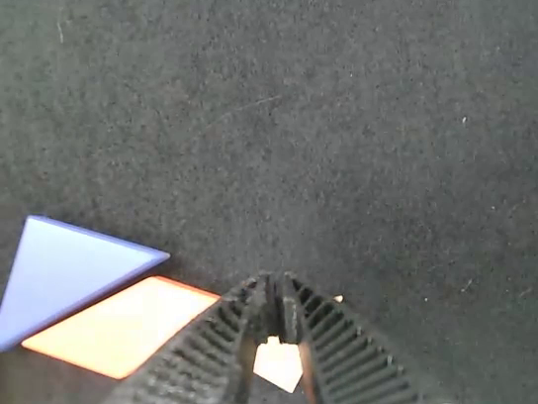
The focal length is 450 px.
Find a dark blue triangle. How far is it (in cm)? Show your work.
Position in the image: (66, 264)
Edge pixels: (36, 216), (85, 304)
Size in the image = √((85 - 36)² + (304 - 216)²) = 101 px
True size ≈ 3.4 cm
Distance from the camera = focal length · true size / size in the image = 450 · 3.4 / 101 = 15.1 cm
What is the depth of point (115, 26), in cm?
15.9
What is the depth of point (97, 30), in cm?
15.9
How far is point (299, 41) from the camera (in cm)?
15.6
